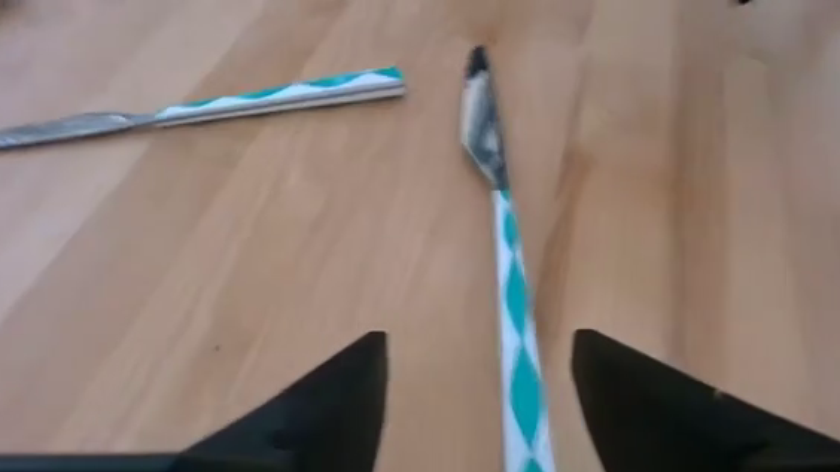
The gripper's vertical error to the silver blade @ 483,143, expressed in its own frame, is 36mm up.
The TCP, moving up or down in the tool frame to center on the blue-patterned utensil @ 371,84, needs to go 62mm up.
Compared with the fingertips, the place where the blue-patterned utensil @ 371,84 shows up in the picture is higher.
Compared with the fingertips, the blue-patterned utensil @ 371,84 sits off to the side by 40mm to the left.
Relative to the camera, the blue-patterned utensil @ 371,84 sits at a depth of 229mm.
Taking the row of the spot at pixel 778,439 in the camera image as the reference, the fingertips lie above it.
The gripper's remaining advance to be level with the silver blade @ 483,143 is 129mm.
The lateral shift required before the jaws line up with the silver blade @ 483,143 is 12mm to the right.
